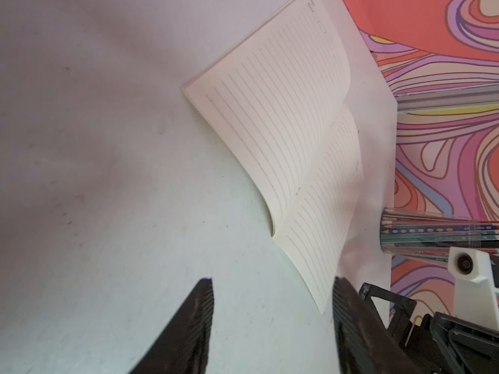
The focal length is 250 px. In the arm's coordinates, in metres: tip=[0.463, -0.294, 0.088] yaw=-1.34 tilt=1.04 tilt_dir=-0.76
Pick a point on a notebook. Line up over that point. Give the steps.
Notebook: pixel (283, 115)
Going straight down, the gripper lands at: (166, 253)
Offset right in the image: about 0.110 m
Offset up in the image: about 0.082 m
Image right, in the arm's axes = (cos(yaw), sin(yaw)) = (cos(-1.34), sin(-1.34)) = (0.229, -0.973)
Image up, in the arm's axes = (-sin(yaw), cos(yaw)) = (0.973, 0.229)
Move = offset right * image right + offset up * image up = 0.110 * (0.229, -0.973) + 0.082 * (0.973, 0.229) = (0.105, -0.088) m
New position = tip + move = (0.463, -0.294) + (0.105, -0.088) = (0.568, -0.382) m
Distance to move = sqrt(0.105^2 + (-0.088)^2) = 0.137 m
Lined up already (within 0.02 m)? 0.137 >= 0.02, so no
